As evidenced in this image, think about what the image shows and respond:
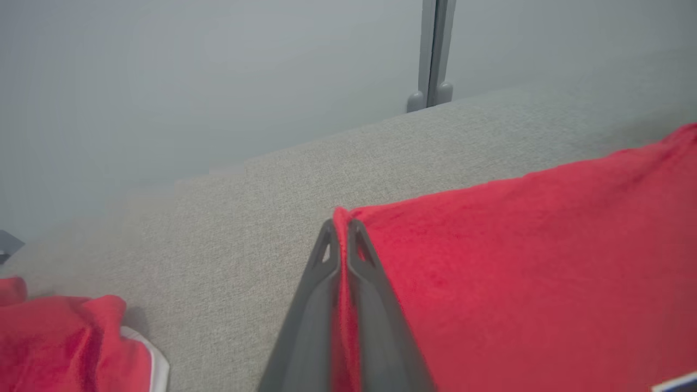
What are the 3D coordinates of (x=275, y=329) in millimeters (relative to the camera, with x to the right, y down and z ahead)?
(-44, 71, 156)

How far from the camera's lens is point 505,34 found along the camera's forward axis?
1.811 ft

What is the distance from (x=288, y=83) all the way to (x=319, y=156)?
284 millimetres

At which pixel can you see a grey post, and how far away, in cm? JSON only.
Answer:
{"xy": [437, 54], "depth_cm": 54.8}

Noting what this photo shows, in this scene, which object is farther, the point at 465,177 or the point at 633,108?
the point at 633,108

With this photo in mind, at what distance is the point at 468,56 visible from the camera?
567 millimetres

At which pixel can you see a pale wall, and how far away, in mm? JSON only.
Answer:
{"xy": [218, 81], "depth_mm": 444}

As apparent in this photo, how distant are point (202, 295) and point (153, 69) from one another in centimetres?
41.2

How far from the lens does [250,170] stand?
286 millimetres

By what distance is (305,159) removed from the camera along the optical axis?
0.278 m

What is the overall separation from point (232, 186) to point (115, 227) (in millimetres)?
118

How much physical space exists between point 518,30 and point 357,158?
1.862 feet

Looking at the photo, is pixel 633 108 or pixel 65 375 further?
pixel 633 108

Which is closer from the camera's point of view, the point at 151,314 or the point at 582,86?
the point at 151,314

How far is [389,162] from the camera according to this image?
9.62 inches

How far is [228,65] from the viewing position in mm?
433

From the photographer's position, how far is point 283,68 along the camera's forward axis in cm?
46.4

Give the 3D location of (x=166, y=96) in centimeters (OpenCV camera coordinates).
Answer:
(-30.5, -18.8, 43.3)

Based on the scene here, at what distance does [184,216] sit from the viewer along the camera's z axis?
0.794 ft
